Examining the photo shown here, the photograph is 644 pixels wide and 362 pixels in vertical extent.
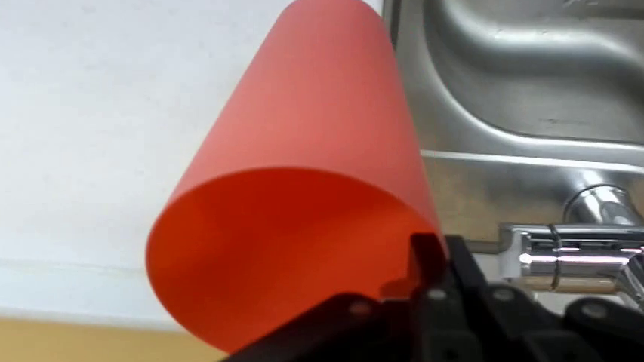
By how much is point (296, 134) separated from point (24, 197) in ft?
1.290

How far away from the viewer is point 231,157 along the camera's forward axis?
0.148m

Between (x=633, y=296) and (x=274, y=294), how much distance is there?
11.64 inches

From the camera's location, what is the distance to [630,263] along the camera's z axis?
0.378m

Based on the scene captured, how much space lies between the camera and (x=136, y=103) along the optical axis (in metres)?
0.411

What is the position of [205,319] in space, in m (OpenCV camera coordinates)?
(-0.038, 0.045, 0.180)

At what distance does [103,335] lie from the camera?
45.9cm

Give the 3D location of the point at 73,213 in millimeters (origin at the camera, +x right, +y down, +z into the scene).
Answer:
(-208, 27, 470)

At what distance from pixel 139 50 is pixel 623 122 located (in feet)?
1.312

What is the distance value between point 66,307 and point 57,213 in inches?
3.14

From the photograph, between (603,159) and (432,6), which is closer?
(603,159)

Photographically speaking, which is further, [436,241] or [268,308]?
[268,308]

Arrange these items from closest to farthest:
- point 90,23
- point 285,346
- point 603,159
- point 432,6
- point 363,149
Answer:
point 285,346, point 363,149, point 90,23, point 603,159, point 432,6

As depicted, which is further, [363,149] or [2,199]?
[2,199]

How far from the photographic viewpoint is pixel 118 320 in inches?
18.36

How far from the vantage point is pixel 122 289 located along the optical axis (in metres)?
0.488

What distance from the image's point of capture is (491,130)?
431 millimetres

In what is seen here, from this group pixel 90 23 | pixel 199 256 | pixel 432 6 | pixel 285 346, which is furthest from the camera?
pixel 432 6

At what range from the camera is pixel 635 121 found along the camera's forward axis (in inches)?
19.83

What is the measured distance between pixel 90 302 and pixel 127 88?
0.194m

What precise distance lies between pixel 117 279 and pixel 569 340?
0.459 meters

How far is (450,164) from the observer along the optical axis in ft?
1.445

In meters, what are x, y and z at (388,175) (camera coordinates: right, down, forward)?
(0.018, -0.001, 0.152)
